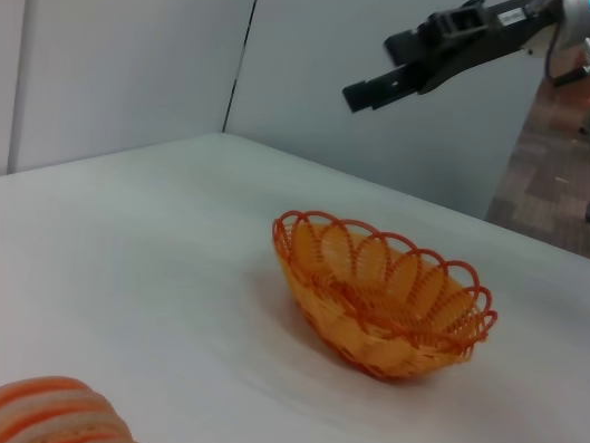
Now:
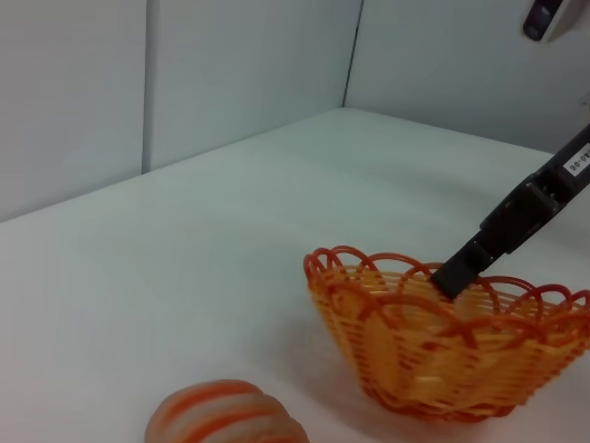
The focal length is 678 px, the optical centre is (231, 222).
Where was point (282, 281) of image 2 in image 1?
[136, 290]
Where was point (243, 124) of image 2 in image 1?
[120, 137]
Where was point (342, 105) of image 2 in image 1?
[223, 131]
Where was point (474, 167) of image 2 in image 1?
[336, 200]
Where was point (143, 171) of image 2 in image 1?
[8, 172]
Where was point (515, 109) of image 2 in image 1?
[378, 151]
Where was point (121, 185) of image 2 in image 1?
out of view
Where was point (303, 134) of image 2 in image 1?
[180, 153]
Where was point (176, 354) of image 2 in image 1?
[13, 353]
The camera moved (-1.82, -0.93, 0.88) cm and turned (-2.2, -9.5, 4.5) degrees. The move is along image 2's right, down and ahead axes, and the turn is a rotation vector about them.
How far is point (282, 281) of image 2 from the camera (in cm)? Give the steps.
In image 1: (136, 290)
Lens distortion: small
Corrected for the turn = (136, 290) rotated by (2.2, 9.5, -4.5) degrees = (254, 266)
Disparity in x = 254 − 282 = -28 px
Pixels from centre = 254 − 231 = 23 px
Depth = (focal length × move right − pixels from centre × move ahead) / disparity = (678 × (-1.82) − 23 × 0.88) / (-28) = (-1233.96 − 20.24) / (-28) = -1254.2 / (-28) = 44.8 cm
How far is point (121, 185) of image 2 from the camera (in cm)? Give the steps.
In image 1: out of view, so can't triangulate
Depth by eye ≈ 56.4 cm
